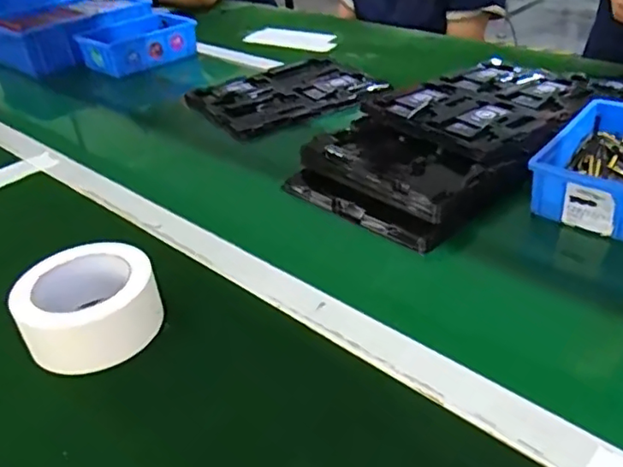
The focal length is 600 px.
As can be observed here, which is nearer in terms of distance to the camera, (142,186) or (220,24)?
(220,24)

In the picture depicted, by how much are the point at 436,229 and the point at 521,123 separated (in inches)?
8.22

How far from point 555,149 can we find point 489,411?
1.164ft

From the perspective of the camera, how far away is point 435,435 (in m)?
0.430

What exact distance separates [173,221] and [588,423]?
60.6 cm

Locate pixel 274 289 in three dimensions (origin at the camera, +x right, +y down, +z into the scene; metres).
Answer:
(-0.034, 0.051, 0.553)

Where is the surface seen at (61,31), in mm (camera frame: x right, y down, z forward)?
(-488, -396, 1199)

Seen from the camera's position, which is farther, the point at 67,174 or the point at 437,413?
the point at 67,174

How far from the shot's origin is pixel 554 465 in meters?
0.385

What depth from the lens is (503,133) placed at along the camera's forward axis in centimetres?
70.5

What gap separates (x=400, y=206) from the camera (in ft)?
2.045

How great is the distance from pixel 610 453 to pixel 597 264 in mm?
276

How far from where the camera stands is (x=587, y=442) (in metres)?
0.391

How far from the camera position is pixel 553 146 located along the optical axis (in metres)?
0.657

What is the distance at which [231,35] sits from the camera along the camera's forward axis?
1.435 meters

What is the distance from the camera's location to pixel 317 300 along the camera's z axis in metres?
0.541

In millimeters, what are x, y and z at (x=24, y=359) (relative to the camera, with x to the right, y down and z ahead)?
(-240, 106, 514)

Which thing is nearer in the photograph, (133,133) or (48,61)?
(48,61)

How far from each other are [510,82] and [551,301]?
31.4 cm

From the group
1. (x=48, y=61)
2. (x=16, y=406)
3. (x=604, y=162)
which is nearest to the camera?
(x=16, y=406)

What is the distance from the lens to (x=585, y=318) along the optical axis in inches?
31.07

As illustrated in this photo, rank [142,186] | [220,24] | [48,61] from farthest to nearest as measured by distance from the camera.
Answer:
[142,186], [220,24], [48,61]

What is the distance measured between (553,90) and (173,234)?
54.2 cm
